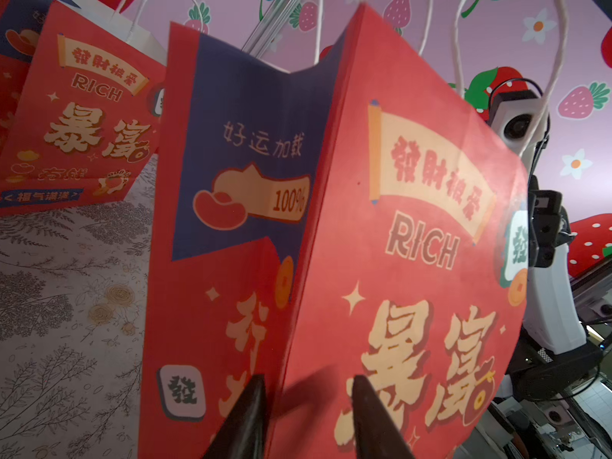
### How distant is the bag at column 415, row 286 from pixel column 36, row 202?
about 509 millimeters

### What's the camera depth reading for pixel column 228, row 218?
about 106 millimeters

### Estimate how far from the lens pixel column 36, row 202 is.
about 379 millimeters

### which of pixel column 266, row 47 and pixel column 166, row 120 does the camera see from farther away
pixel column 266, row 47

